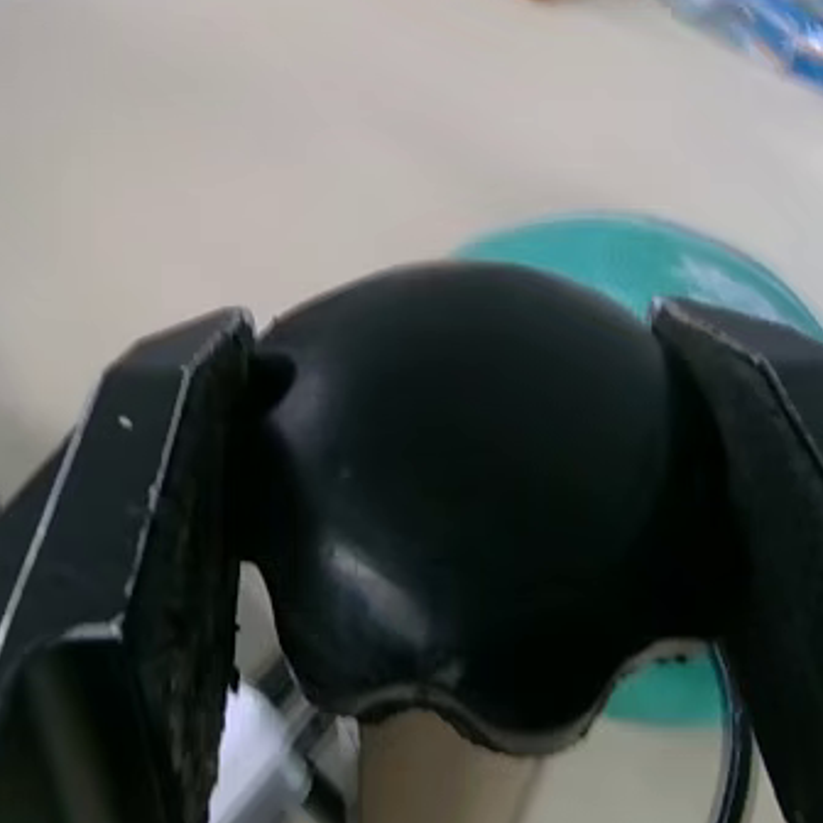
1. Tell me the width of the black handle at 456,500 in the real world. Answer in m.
0.040 m.
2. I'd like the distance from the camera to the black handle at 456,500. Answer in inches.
2.9 in.
